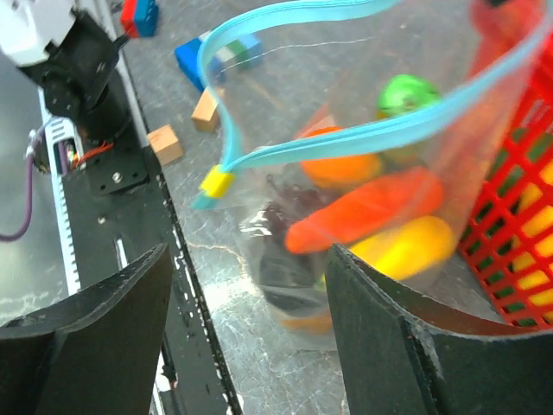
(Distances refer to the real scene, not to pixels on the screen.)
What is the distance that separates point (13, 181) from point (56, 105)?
14.6cm

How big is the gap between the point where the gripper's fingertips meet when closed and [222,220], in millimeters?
270

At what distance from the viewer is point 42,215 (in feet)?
1.381

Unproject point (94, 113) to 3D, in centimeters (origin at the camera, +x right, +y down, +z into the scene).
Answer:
(-20.4, -10.5, 40.5)

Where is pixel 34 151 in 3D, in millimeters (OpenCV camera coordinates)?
(-312, -72, 457)

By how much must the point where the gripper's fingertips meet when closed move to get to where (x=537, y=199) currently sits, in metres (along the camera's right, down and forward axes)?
(0.176, -0.022, 0.096)

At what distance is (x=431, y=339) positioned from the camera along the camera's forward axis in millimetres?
64

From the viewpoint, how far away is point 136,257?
0.396m

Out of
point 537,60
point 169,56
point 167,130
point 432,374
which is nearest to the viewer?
point 432,374

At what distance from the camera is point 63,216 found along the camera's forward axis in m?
0.419

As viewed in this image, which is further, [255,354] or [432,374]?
[255,354]

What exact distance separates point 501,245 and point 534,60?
0.172 metres

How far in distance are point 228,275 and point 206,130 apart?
186mm

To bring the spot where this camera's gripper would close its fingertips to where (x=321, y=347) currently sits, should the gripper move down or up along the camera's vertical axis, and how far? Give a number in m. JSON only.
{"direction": "down", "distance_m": 0.114}

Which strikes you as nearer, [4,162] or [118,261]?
[118,261]

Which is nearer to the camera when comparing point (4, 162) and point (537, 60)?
point (537, 60)

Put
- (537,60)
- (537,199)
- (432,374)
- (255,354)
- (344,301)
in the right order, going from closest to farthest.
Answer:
(432,374), (344,301), (537,60), (537,199), (255,354)

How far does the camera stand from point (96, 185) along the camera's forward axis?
429 mm

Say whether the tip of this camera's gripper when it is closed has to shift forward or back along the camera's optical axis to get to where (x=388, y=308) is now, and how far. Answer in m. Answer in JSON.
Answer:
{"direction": "back", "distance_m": 0.064}

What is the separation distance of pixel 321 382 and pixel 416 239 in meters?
0.185

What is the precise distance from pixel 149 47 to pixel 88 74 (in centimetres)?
21.1

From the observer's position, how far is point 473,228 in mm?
334

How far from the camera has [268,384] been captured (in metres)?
0.343

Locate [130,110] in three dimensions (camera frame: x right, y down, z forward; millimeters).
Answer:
(-194, -129, 483)

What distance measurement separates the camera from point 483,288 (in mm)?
360

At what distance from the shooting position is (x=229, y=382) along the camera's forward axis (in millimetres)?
345

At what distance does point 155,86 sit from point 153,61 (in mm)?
46
